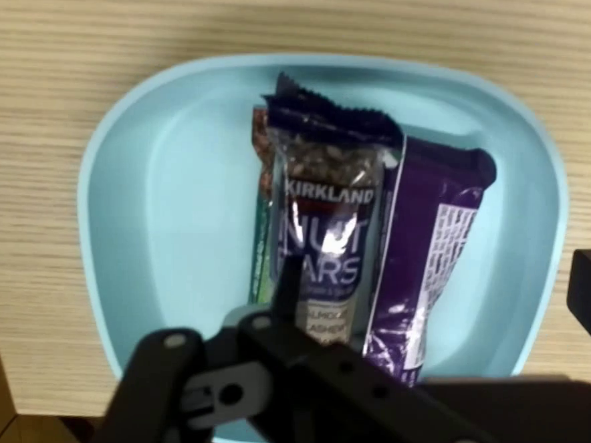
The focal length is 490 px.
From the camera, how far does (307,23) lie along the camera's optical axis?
17.9 centimetres

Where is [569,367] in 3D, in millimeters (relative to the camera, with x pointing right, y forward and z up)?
(144, 245, -77)

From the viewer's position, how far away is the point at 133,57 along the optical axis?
0.189 m

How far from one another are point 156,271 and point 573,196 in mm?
189

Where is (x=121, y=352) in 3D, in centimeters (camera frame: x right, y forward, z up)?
(-7.8, 23.1, -5.9)

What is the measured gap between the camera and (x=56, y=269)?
9.23 inches

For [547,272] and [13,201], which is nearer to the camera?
[547,272]

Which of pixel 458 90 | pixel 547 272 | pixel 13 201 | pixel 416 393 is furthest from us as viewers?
pixel 13 201

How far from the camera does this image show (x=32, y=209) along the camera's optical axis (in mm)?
221

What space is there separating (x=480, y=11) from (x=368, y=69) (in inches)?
1.97

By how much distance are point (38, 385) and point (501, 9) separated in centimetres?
28.0

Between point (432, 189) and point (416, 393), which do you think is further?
point (432, 189)

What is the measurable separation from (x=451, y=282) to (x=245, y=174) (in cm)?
10.6

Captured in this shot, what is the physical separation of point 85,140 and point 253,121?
0.227 ft

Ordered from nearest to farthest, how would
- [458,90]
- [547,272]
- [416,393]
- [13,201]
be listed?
[416,393] < [458,90] < [547,272] < [13,201]

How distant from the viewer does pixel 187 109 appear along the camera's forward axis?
0.639ft

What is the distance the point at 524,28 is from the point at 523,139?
4.1cm

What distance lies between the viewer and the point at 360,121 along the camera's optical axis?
0.567 feet

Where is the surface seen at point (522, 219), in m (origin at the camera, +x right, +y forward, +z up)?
(0.097, 0.202, 0.001)

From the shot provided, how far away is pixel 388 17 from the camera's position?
17.6 centimetres

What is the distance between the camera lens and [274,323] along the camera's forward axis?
4.63 inches

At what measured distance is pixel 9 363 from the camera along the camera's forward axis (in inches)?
10.34

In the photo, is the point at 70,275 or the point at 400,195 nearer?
the point at 400,195
